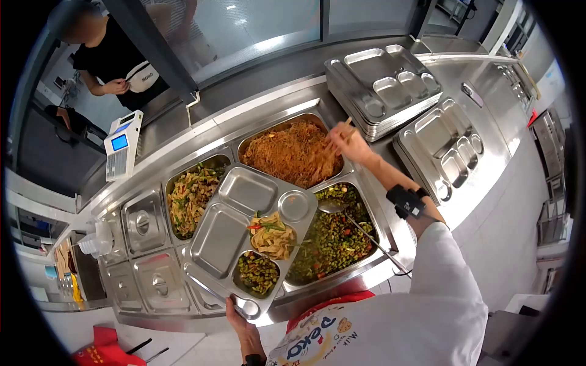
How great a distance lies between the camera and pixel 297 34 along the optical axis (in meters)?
0.97

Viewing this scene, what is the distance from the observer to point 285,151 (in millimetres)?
588

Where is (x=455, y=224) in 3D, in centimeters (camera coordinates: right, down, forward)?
(58.2, 18.6, 45.7)

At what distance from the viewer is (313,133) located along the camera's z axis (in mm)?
650

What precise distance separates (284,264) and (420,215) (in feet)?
1.03

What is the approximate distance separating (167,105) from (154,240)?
1.767 ft

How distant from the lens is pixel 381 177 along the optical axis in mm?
374

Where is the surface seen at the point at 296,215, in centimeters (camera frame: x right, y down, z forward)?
(1.2, 10.5, 44.5)

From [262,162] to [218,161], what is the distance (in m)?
0.21

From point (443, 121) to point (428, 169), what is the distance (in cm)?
21.9

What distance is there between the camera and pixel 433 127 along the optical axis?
489 millimetres

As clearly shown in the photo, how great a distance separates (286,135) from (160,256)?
678 mm

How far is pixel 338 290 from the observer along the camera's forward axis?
1.490ft

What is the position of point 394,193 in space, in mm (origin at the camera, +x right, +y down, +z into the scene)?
(185, 38, 304)

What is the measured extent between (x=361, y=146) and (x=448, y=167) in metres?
0.37

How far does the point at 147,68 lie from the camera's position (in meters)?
0.59

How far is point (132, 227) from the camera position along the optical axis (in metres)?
0.60

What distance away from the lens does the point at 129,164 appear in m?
0.51
